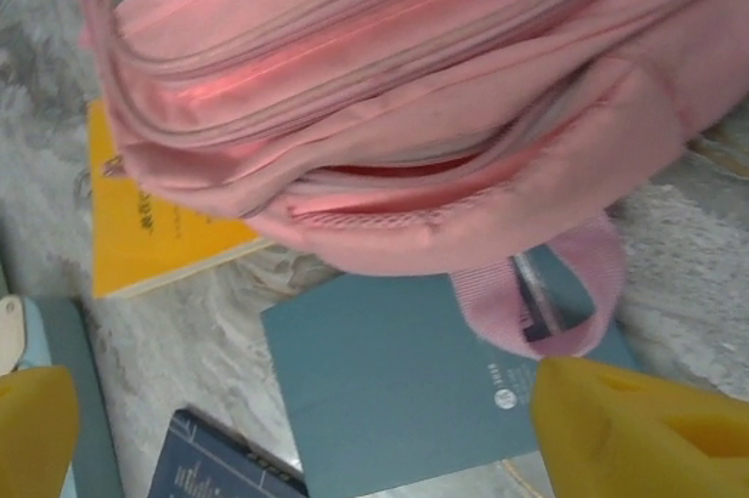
axial distance tip to the teal book @ (x=438, y=385) (cm):
9.8
the teal book @ (x=438, y=385) horizontal side vs hand:
right
